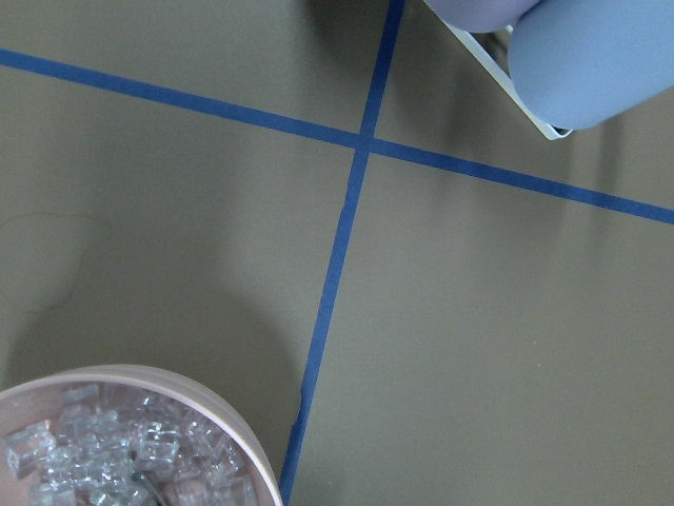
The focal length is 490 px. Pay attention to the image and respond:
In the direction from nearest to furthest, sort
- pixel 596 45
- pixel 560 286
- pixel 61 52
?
pixel 596 45 → pixel 61 52 → pixel 560 286

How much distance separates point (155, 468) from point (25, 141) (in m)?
0.227

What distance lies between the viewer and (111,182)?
1.062ft

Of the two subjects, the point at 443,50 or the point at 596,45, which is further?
the point at 443,50

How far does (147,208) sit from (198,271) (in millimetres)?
54

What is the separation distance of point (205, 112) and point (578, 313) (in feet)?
0.987

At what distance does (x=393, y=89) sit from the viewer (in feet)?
1.085

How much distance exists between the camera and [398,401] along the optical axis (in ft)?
1.166

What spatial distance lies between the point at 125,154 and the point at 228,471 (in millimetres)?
219

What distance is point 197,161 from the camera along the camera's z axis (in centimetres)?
32.6

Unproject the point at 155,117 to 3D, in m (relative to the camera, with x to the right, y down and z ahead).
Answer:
(-0.121, -0.088, 0.321)

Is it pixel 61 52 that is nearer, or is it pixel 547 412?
pixel 61 52

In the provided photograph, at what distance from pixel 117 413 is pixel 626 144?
1.274 feet

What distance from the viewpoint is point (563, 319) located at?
1.176 ft

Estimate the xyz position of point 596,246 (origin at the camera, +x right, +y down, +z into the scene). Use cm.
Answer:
(18.8, -0.4, 35.4)

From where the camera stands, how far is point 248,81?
1.061 ft

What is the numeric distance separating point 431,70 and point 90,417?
0.314 meters

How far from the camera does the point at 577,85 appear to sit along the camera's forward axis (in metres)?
0.245

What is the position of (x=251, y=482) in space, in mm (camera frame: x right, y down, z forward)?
(-57, 152, 320)

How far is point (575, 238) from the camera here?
0.352 meters

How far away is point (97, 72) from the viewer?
31.6 cm

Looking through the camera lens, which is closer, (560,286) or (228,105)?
(228,105)

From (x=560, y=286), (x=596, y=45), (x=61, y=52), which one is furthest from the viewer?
(x=560, y=286)
